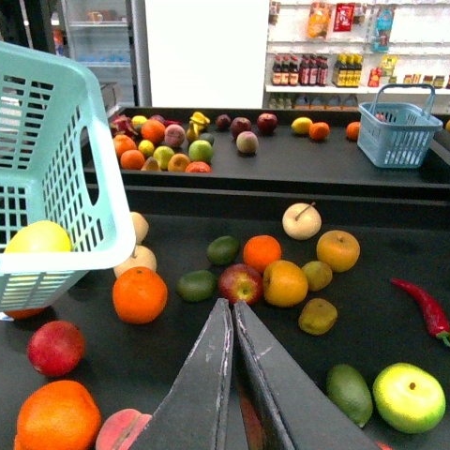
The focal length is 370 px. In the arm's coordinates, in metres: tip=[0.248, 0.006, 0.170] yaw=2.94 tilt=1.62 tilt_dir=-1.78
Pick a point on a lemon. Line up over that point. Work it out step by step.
Lemon: pixel (39, 237)
Where the gripper would land: below the picture
Error right in the picture ≈ -0.185 m
Error up in the picture ≈ 0.280 m
Picture right, in the arm's axes = (cos(yaw), sin(yaw)) = (cos(2.94), sin(2.94)) = (-0.980, 0.200)
Picture up, in the arm's axes = (-sin(yaw), cos(yaw)) = (-0.200, -0.980)
Move = error right × picture right + error up × picture up = -0.185 × (-0.980, 0.200) + 0.280 × (-0.200, -0.980) = (0.125, -0.311) m
Target = tip + move = (0.248, 0.006) + (0.125, -0.311) = (0.373, -0.305) m
Length of the move = √(0.125² + (-0.311)²) = 0.335 m
Already lined up (within 0.02 m)? 0.335 ≥ 0.02, so no
